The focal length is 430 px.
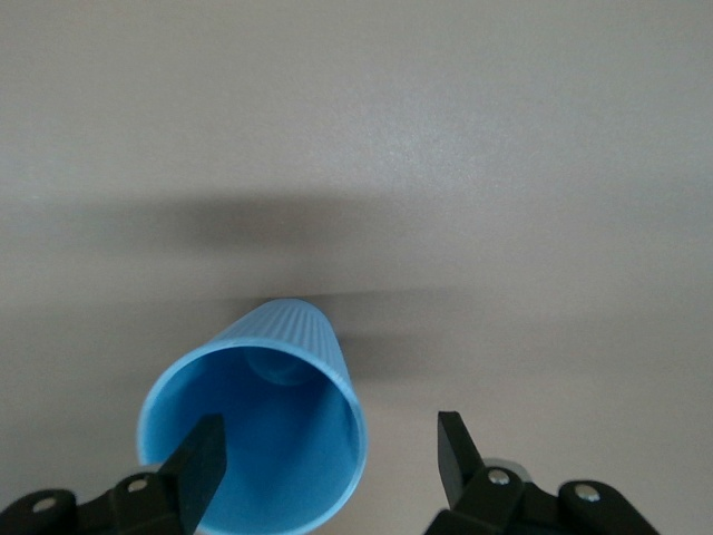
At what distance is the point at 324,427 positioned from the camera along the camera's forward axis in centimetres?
21.6

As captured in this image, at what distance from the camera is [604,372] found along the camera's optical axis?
273 mm

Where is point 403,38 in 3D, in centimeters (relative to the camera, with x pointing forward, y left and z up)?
(23.1, -2.4, 12.4)

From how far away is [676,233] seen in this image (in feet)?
0.842

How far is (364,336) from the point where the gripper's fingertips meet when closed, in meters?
0.102

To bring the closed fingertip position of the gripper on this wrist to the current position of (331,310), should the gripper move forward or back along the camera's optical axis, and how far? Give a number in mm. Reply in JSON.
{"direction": "forward", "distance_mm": 96}

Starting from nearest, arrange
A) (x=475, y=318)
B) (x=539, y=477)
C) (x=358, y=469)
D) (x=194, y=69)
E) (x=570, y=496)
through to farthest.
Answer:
(x=570, y=496), (x=358, y=469), (x=194, y=69), (x=475, y=318), (x=539, y=477)

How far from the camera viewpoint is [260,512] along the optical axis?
16.7 cm

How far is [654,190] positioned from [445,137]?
129mm

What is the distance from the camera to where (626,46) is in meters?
0.235

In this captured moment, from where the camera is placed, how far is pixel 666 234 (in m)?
0.256

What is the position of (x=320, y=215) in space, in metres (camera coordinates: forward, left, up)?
(0.248, 0.022, 0.031)

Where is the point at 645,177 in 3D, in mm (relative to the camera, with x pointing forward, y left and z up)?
(249, -167, 53)

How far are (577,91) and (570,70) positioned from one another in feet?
0.040

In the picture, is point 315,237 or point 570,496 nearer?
point 570,496

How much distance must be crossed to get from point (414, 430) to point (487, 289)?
0.102 metres

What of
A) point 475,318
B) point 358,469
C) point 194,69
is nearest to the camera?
point 358,469

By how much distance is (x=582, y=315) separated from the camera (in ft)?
0.870

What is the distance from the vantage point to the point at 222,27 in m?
0.227

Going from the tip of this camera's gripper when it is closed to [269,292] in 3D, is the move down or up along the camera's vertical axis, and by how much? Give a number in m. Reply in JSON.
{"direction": "up", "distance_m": 0.046}

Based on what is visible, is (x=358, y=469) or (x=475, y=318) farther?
(x=475, y=318)

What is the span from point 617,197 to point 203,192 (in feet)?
0.788

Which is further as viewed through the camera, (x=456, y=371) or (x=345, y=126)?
(x=456, y=371)

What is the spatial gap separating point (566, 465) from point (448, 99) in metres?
0.246

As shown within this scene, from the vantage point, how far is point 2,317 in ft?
0.832

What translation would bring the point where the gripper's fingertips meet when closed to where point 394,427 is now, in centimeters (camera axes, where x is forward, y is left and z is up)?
(11.2, -3.4, -4.2)

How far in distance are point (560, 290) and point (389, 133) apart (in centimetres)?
14.0
